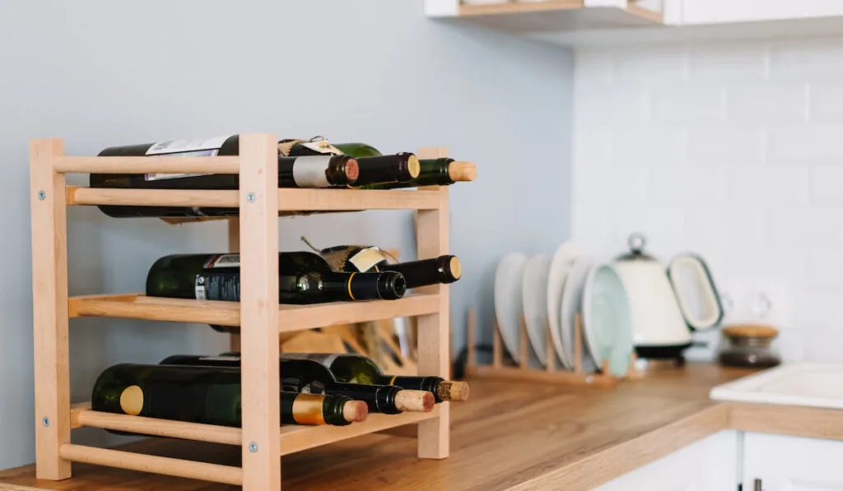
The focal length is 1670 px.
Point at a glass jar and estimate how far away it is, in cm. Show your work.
Pixel: (748, 346)
Edge pixels: (720, 345), (775, 349)
Size in the image = sqrt((775 - 720)**2 + (349 - 345)**2) = 55 px
Actual size ~ 9.5 cm
Distance = focal length * actual size / size in the image = 1670 * 9.5 / 55 = 288.5 cm
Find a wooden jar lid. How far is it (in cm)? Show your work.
Pixel: (750, 331)
Edge pixels: (724, 329), (778, 331)
Size in the image = sqrt((778 - 724)**2 + (331 - 329)**2) = 54 px
Actual size ~ 9.4 cm
Distance = focal length * actual size / size in the image = 1670 * 9.4 / 54 = 290.7 cm
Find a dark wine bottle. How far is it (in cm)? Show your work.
Pixel: (205, 396)
Edge pixels: (94, 386), (366, 412)
Size in the image = sqrt((366 - 94)**2 + (412 - 386)**2) = 273 px
Actual size ~ 32.1 cm
Distance = focal length * actual size / size in the image = 1670 * 32.1 / 273 = 196.4 cm
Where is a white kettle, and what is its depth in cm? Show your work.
Pixel: (667, 300)
Edge pixels: (637, 233), (687, 347)
Size in the image = sqrt((687 - 637)**2 + (347 - 233)**2) = 124 px
Actual size ~ 21.4 cm
Distance = focal length * actual size / size in the image = 1670 * 21.4 / 124 = 288.2 cm
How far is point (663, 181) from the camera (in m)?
3.036
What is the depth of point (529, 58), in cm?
295.7
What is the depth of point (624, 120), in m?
3.070
